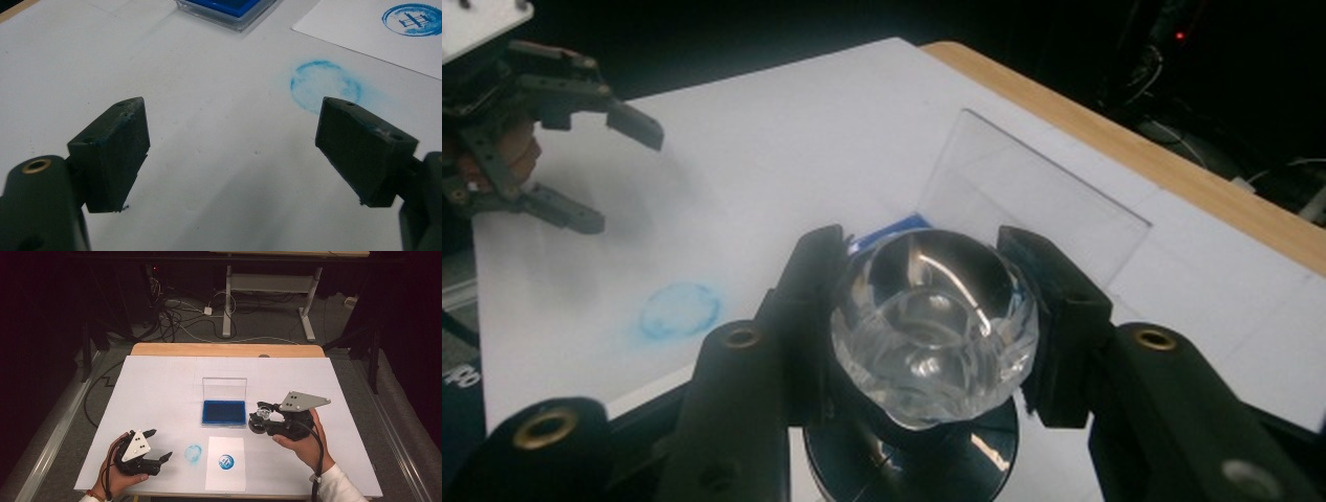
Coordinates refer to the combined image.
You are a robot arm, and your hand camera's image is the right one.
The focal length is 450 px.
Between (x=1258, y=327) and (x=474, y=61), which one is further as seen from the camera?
(x=1258, y=327)

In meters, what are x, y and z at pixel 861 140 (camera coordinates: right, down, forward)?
(-0.019, -0.106, 0.431)

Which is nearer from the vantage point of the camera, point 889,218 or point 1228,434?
point 1228,434

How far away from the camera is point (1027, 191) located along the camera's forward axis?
27.4 centimetres

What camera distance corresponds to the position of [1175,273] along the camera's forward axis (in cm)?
32.3

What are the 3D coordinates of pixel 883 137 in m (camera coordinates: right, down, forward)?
(0.001, -0.111, 0.438)

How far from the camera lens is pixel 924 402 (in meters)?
0.076

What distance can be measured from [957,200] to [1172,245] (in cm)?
17.4

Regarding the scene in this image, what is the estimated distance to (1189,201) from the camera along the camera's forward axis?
1.248ft

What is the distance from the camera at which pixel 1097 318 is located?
2.96 inches

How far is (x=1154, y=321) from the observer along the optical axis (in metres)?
0.291

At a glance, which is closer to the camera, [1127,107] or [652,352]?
[652,352]

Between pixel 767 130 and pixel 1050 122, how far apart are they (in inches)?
11.93

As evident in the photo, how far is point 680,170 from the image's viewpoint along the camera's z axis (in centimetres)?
38.9

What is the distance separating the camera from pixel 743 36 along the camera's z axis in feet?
3.272

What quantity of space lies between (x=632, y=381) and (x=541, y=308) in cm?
9.1

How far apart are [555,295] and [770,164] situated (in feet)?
0.622
